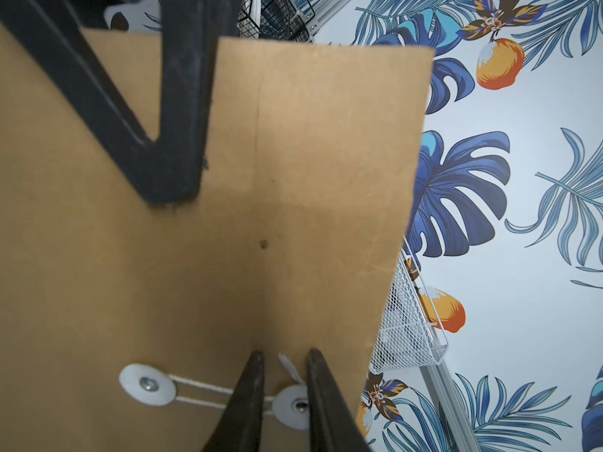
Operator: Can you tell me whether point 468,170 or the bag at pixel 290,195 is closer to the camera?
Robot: The bag at pixel 290,195 is closer.
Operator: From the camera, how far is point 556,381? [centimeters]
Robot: About 43.2cm from the camera.
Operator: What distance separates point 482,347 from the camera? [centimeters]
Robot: It's 47.9cm away.
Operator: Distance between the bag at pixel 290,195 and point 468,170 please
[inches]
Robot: Looks like 21.2in.
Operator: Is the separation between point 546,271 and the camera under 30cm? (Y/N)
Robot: N
